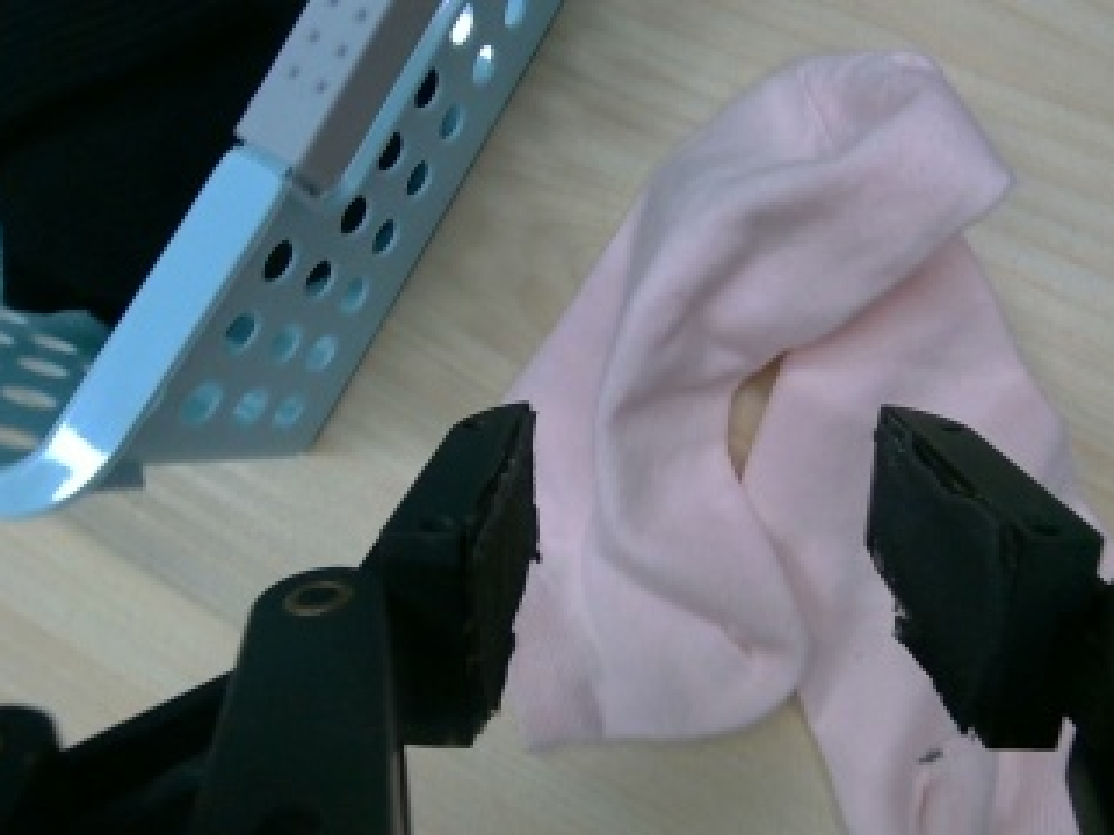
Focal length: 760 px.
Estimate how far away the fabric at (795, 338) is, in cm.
17.6
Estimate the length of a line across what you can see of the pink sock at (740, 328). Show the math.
Actual span ~ 17.1 cm
Opposite edges: (570, 739), (853, 57)
Span in the image = sqrt((853 - 570)**2 + (739 - 57)**2) = 738 px
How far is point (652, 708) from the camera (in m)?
0.179
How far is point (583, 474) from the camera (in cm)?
18.2
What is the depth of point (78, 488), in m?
0.108
